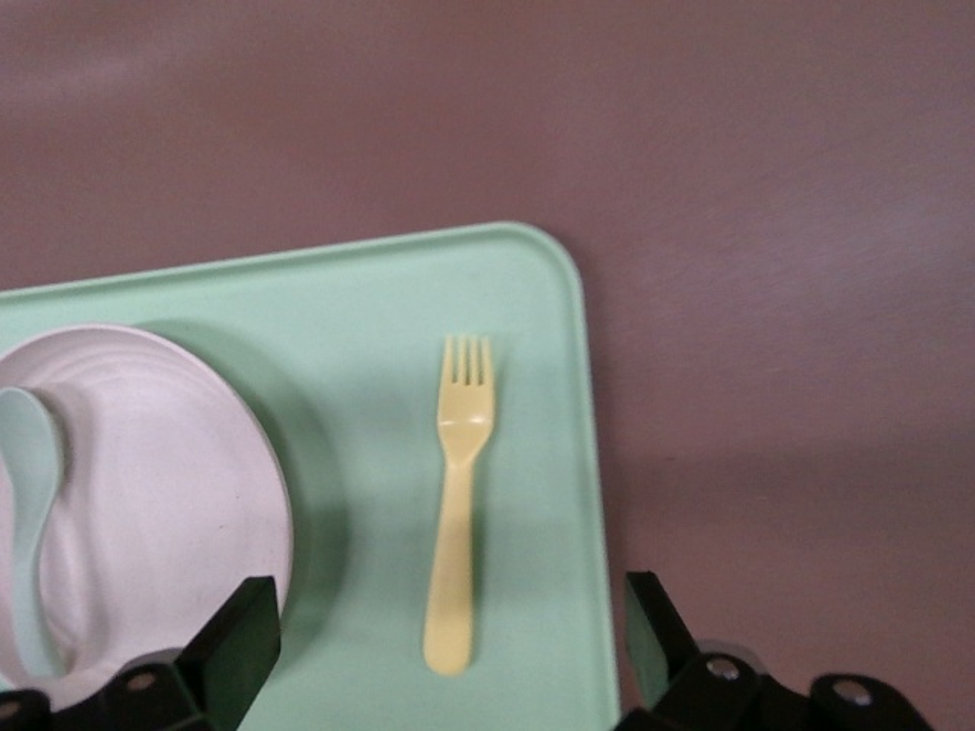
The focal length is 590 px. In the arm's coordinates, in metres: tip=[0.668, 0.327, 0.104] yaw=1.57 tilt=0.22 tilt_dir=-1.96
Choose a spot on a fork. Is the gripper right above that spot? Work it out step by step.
Fork: pixel (465, 404)
Spot straight below the gripper: (512, 493)
Error right in the image ≈ -0.020 m
Error up in the image ≈ 0.040 m
Image right, in the arm's axes = (cos(yaw), sin(yaw)) = (cos(1.57), sin(1.57)) = (0.001, 1.000)
Image up, in the arm's axes = (-sin(yaw), cos(yaw)) = (-1.000, 0.001)
Move = error right × image right + error up × image up = -0.020 × (0.001, 1.000) + 0.040 × (-1.000, 0.001) = (-0.040, -0.020) m
New position = tip + move = (0.668, 0.327) + (-0.040, -0.020) = (0.628, 0.307) m
Length of the move = √((-0.040)² + (-0.020)²) = 0.045 m
Lined up (within 0.02 m)? 0.045 ≥ 0.02, so no
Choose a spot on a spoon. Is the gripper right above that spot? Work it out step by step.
Spoon: pixel (32, 450)
Spot straight below the gripper: (512, 493)
Error right in the image ≈ -0.233 m
Error up in the image ≈ 0.018 m
Image right, in the arm's axes = (cos(yaw), sin(yaw)) = (cos(1.57), sin(1.57)) = (0.001, 1.000)
Image up, in the arm's axes = (-sin(yaw), cos(yaw)) = (-1.000, 0.001)
Move = error right × image right + error up × image up = -0.233 × (0.001, 1.000) + 0.018 × (-1.000, 0.001) = (-0.018, -0.233) m
New position = tip + move = (0.668, 0.327) + (-0.018, -0.233) = (0.650, 0.094) m
Length of the move = √((-0.018)² + (-0.233)²) = 0.234 m
Lined up (within 0.02 m)? 0.234 ≥ 0.02, so no
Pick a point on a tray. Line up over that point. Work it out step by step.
Tray: pixel (326, 335)
Spot straight below the gripper: (512, 493)
Error right in the image ≈ -0.087 m
Error up in the image ≈ 0.072 m
Image right, in the arm's axes = (cos(yaw), sin(yaw)) = (cos(1.57), sin(1.57)) = (0.001, 1.000)
Image up, in the arm's axes = (-sin(yaw), cos(yaw)) = (-1.000, 0.001)
Move = error right × image right + error up × image up = -0.087 × (0.001, 1.000) + 0.072 × (-1.000, 0.001) = (-0.072, -0.087) m
New position = tip + move = (0.668, 0.327) + (-0.072, -0.087) = (0.596, 0.240) m
Length of the move = √((-0.072)² + (-0.087)²) = 0.113 m
Lined up before moving (within 0.02 m)? 0.113 ≥ 0.02, so no
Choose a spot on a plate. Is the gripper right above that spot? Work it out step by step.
Plate: pixel (171, 510)
Spot straight below the gripper: (512, 493)
Error right in the image ≈ -0.172 m
Error up in the image ≈ -0.014 m
Image right, in the arm's axes = (cos(yaw), sin(yaw)) = (cos(1.57), sin(1.57)) = (0.001, 1.000)
Image up, in the arm's axes = (-sin(yaw), cos(yaw)) = (-1.000, 0.001)
Move = error right × image right + error up × image up = -0.172 × (0.001, 1.000) + (-0.014) × (-1.000, 0.001) = (0.014, -0.172) m
New position = tip + move = (0.668, 0.327) + (0.014, -0.172) = (0.682, 0.155) m
Length of the move = √(0.014² + (-0.172)²) = 0.173 m
Lined up (within 0.02 m)? 0.173 ≥ 0.02, so no
